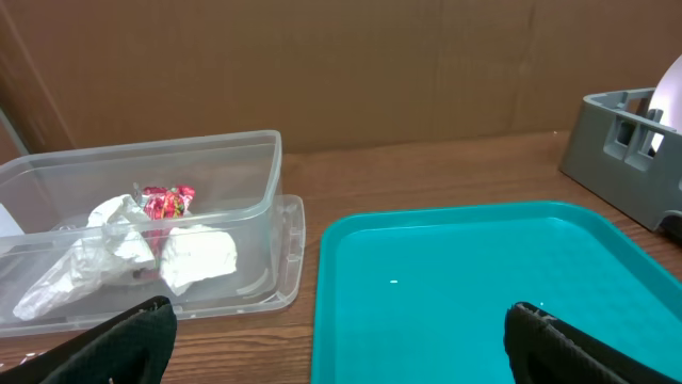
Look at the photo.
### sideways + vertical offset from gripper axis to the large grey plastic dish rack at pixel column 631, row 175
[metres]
The gripper should go 0.322 metres to the right and 0.078 metres down.

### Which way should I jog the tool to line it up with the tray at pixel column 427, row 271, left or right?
Right, that's it.

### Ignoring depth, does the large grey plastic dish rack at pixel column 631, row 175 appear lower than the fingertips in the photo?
No.

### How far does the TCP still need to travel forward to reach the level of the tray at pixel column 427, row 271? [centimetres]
Estimated 19.7 centimetres.

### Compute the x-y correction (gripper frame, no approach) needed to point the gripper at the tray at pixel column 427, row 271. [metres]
The in-plane displacement from the gripper axis to the tray at pixel column 427, row 271 amounts to 0.083 metres to the right and 0.144 metres down.

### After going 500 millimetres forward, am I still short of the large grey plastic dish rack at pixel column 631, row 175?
no

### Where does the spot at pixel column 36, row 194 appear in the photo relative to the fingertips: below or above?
The spot at pixel column 36, row 194 appears above the fingertips in the photo.

